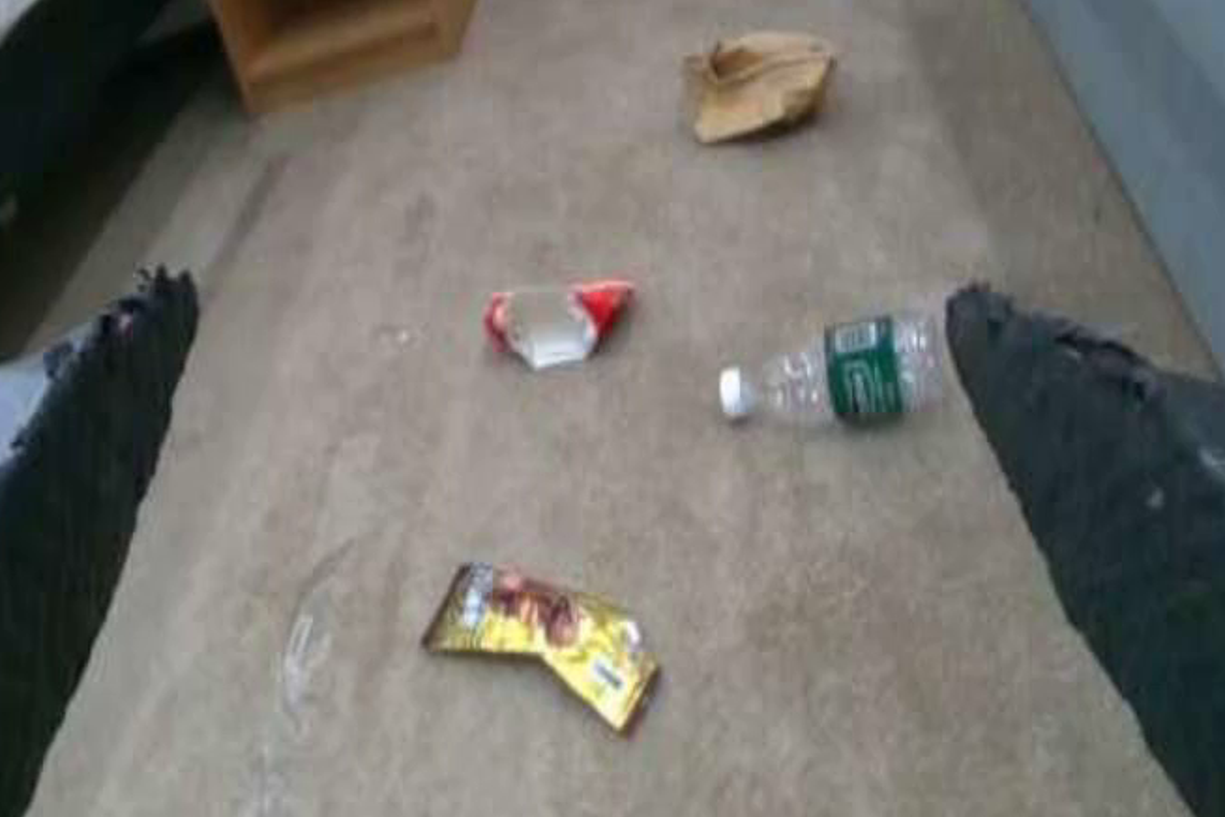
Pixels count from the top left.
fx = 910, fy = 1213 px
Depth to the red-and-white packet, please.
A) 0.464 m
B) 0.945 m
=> B
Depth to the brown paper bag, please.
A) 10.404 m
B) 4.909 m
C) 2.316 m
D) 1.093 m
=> D
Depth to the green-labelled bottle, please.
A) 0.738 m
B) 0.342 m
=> A
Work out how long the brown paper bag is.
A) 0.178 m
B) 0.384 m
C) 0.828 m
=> A
